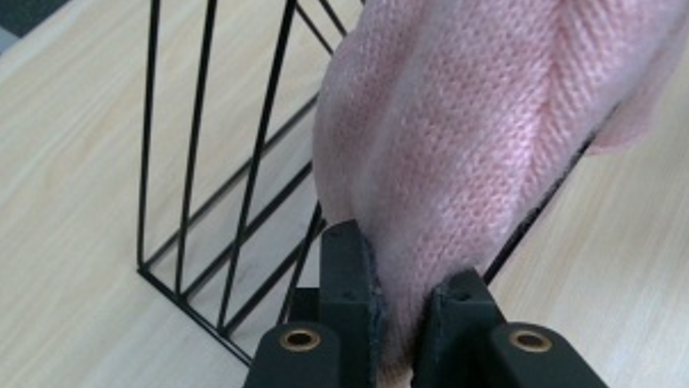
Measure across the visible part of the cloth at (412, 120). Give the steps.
Real size ~ 5.5 cm
Endpoints: (326, 73), (545, 192)
Size in the image = sqrt((545 - 326)**2 + (192 - 73)**2) = 249 px
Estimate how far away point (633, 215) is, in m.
0.300
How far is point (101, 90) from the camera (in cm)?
34.8
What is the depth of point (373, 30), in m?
0.116
